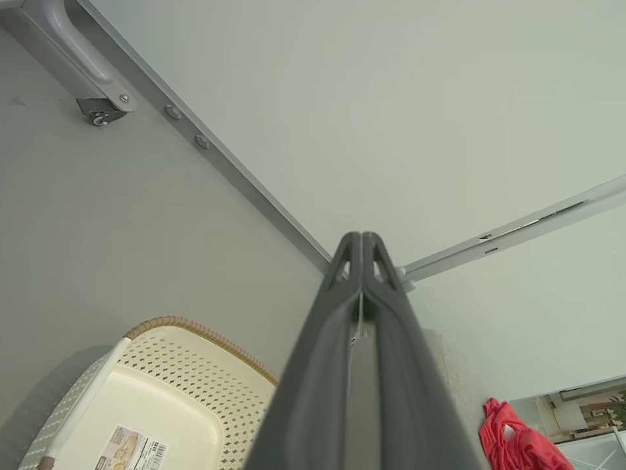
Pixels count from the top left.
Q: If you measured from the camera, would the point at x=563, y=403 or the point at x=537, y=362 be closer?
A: the point at x=537, y=362
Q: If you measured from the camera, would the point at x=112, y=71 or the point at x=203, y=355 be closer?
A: the point at x=203, y=355
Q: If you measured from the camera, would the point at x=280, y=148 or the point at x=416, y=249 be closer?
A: the point at x=280, y=148
